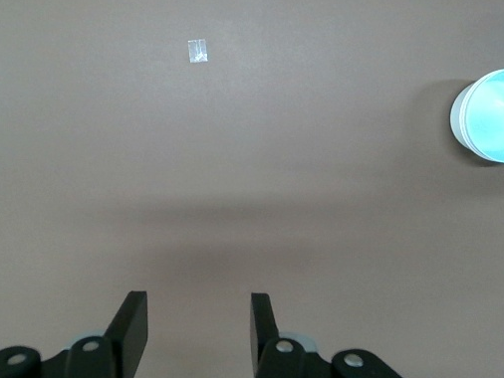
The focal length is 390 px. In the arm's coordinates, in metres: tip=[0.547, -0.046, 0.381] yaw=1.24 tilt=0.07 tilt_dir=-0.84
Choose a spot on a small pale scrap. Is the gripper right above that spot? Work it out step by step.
Small pale scrap: pixel (197, 53)
Going straight down, the gripper lands at: (224, 170)
Gap right in the picture ≈ -0.034 m
Gap up in the picture ≈ 0.164 m
Picture right, in the arm's axes = (cos(yaw), sin(yaw)) = (cos(1.24), sin(1.24)) = (0.325, 0.946)
Picture up, in the arm's axes = (-sin(yaw), cos(yaw)) = (-0.946, 0.325)
Move = gap right · picture right + gap up · picture up = -0.034 · (0.325, 0.946) + 0.164 · (-0.946, 0.325) = (-0.166, 0.021) m
New position = tip + move = (0.547, -0.046) + (-0.166, 0.021) = (0.381, -0.025) m
Distance to move = √((-0.166)² + 0.021²) = 0.167 m
Lined up (within 0.02 m)? 0.167 ≥ 0.02, so no
